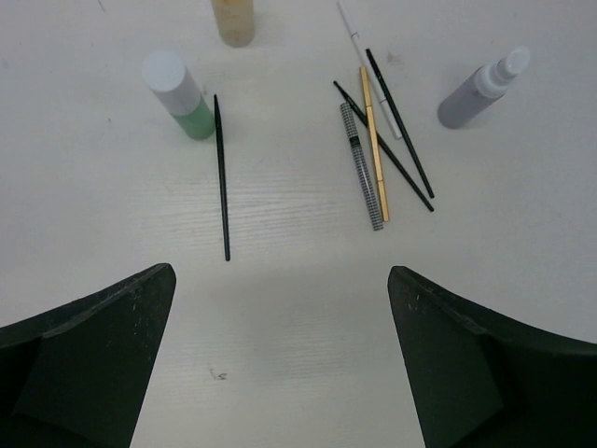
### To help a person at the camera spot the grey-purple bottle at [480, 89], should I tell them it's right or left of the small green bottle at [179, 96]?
right

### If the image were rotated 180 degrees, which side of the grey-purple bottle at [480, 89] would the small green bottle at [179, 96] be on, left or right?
right

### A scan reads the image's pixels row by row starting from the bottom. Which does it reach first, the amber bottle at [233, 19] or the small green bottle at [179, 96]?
the small green bottle

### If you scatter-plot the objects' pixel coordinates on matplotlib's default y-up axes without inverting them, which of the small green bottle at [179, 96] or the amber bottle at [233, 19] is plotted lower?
the amber bottle

